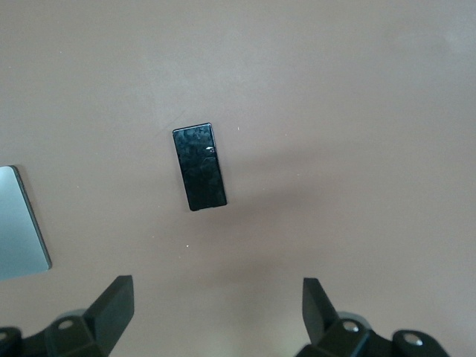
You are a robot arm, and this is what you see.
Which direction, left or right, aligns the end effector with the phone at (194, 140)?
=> Left.
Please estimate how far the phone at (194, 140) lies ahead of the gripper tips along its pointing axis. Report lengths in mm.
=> 379 mm.
